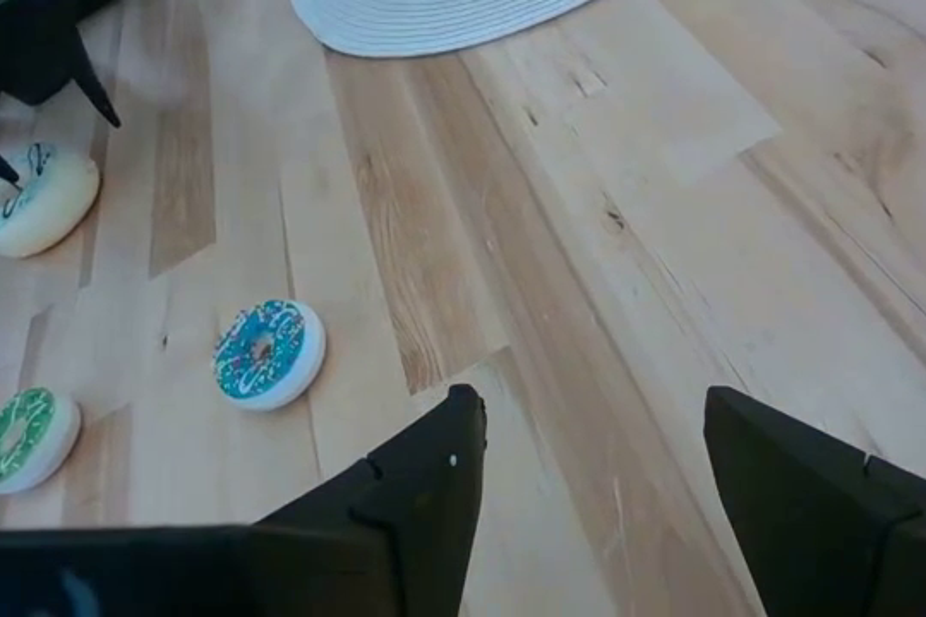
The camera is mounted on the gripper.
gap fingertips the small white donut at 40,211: 399 mm
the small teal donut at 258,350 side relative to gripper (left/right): left
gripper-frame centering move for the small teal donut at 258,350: left: 128 mm and down: 39 mm
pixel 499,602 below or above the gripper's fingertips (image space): below
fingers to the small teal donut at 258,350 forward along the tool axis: 113 mm
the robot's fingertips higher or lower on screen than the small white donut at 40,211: lower
